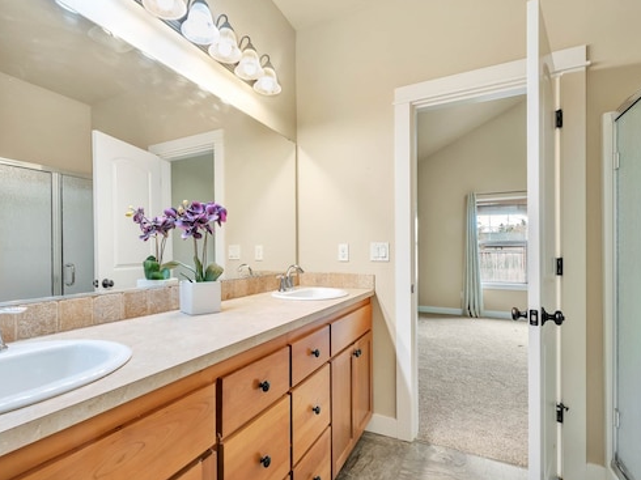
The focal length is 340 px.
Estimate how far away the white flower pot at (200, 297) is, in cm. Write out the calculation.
Opposite edges: (178, 297), (221, 297)
Physical size ≈ 16.9 cm
Size in the image = 221 - 178 = 43 px
Depth = focal length * physical size / size in the image = 340 * 16.9 / 43 = 133.6 cm
